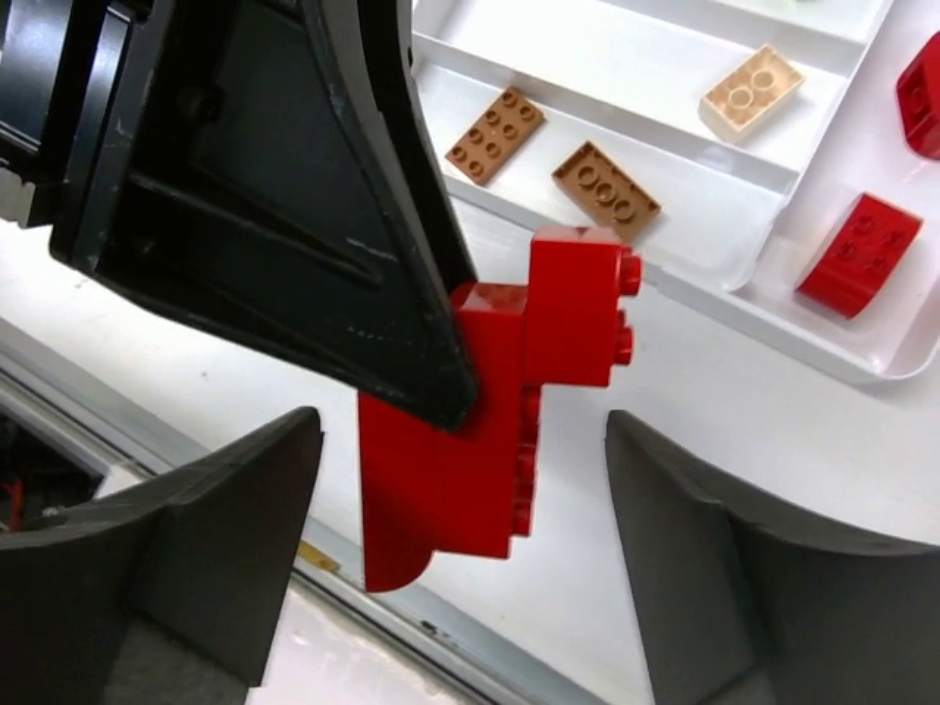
My fingers vs the red lego at (876, 234): how far apart, left to right? No need to be exact.
Right by 21 cm.
How much further along its pointing direction must the tool tip go to reach the level of the red lego at (876, 234)? No need to be exact.
15 cm.
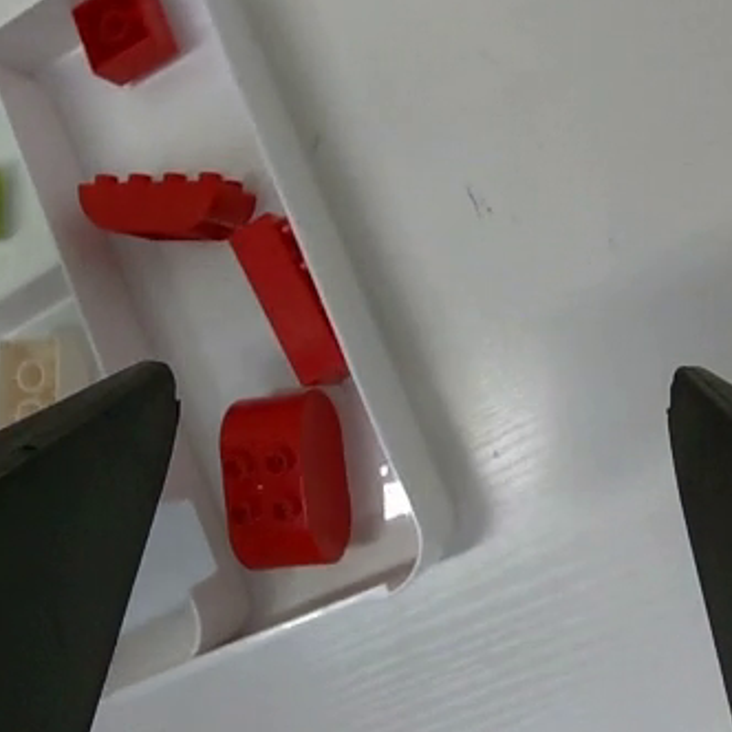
My fingers vs the red lego at (283, 446): how far apart, left to right? No need to be exact.
Left by 5 cm.
How much further along its pointing direction must the tool tip go to reach the level of the red lego at (283, 446)? No need to be exact.
7 cm.
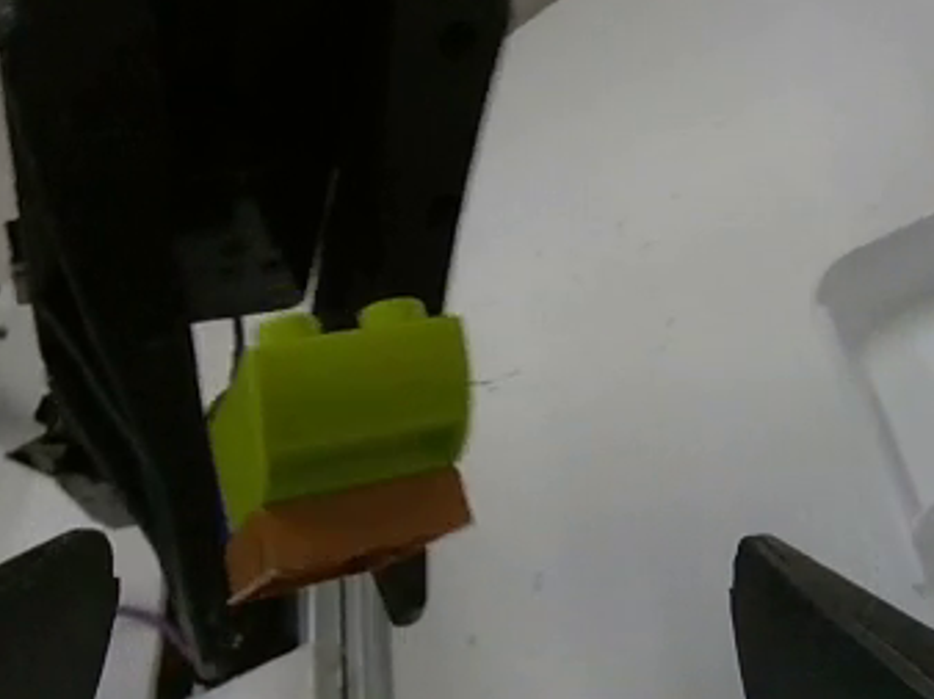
My fingers vs the lime green lego: how far apart, left to right? No need to be exact.
Left by 1 cm.
